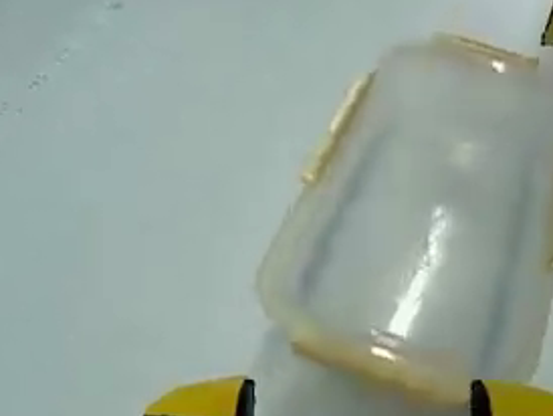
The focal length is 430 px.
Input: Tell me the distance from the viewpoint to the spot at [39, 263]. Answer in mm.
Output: From where the picture was taken, the spot at [39, 263] is about 262 mm away.
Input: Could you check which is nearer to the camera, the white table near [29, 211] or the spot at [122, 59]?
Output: Checking the white table near [29, 211] against the spot at [122, 59], the one with less depth is the white table near [29, 211].
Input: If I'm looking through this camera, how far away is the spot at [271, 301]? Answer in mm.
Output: The range from the camera to the spot at [271, 301] is 226 mm.
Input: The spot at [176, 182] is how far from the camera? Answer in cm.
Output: Looking through the camera, the spot at [176, 182] is about 27.7 cm away.
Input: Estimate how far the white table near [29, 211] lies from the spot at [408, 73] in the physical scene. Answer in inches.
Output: The white table near [29, 211] lies at a distance from the spot at [408, 73] of about 12.1 in.
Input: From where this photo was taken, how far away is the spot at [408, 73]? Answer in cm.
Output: From the lens, the spot at [408, 73] is about 29.9 cm away.
